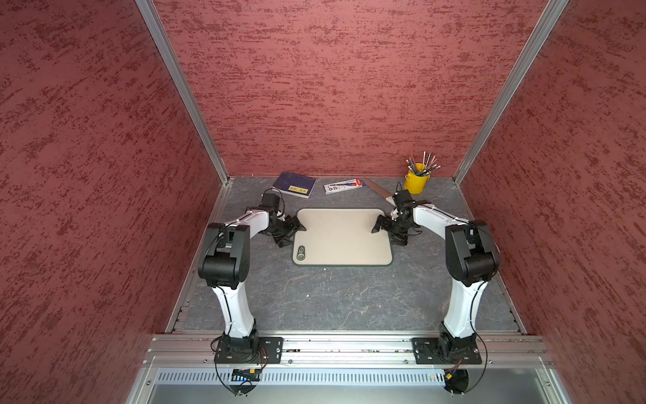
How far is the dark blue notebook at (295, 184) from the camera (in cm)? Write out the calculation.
True size ≈ 18.6 cm
Edge pixels: (277, 179), (313, 189)
Apparent size = √((313 − 277)² + (189 − 179)²) = 37 px
Focal length ≈ 240 px
Distance from the camera = focal length × true size ÷ apparent size = 240 × 18.6 ÷ 37 = 120.6 cm
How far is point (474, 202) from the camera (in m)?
1.147
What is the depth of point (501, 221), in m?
0.961
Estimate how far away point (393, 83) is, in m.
0.897
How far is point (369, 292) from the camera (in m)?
0.877
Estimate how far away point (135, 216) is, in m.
0.698
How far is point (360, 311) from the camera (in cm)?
83.4
